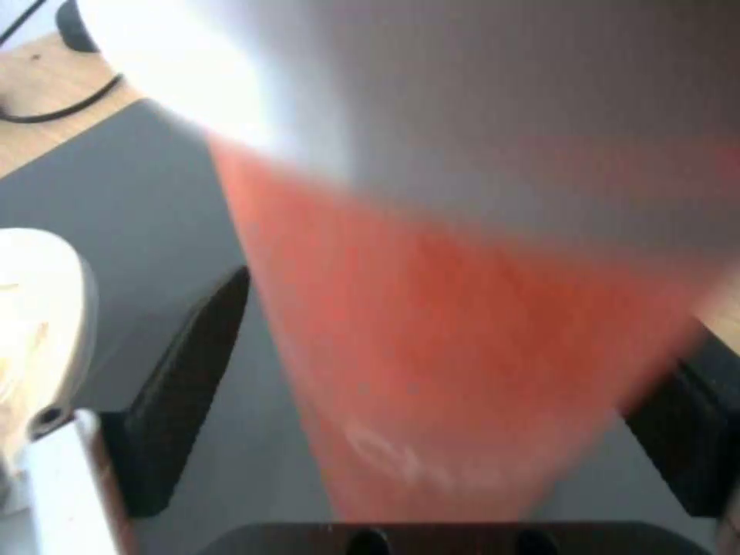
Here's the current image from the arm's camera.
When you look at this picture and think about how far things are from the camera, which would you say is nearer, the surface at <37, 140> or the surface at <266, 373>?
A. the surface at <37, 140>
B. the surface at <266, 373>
B. the surface at <266, 373>
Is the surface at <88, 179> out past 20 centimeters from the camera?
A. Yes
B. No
A. Yes
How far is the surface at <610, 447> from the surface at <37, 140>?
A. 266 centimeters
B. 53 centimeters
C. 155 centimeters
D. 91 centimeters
B. 53 centimeters
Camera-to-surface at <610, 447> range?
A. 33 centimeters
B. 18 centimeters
B. 18 centimeters
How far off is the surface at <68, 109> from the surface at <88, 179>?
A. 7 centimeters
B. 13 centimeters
B. 13 centimeters
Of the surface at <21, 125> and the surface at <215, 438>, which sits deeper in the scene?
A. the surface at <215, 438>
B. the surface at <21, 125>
B. the surface at <21, 125>
